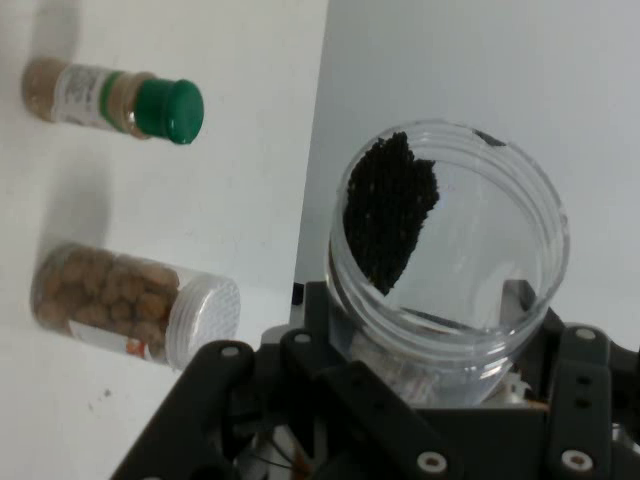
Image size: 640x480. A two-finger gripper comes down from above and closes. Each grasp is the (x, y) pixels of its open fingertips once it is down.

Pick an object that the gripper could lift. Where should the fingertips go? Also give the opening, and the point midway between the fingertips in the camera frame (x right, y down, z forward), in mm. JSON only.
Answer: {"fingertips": [[137, 159], [146, 52]], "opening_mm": 60, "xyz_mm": [-102, -76, 347]}

